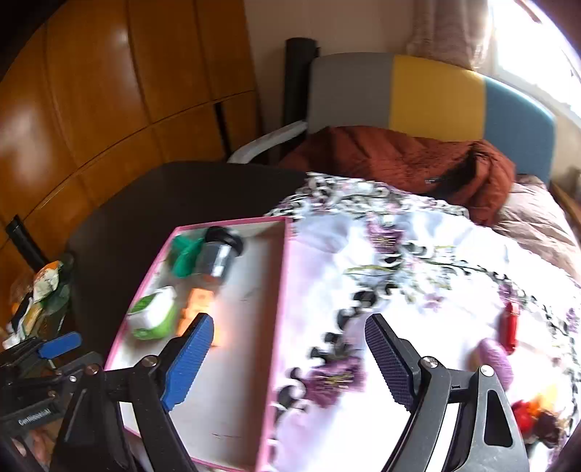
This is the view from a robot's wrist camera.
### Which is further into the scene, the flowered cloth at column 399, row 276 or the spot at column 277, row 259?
spot at column 277, row 259

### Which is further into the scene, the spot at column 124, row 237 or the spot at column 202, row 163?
spot at column 202, row 163

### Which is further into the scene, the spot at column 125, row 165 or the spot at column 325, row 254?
spot at column 125, row 165

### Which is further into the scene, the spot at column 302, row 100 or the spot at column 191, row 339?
spot at column 302, row 100

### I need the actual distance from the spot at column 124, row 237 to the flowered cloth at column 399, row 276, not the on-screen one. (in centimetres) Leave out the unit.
53.0

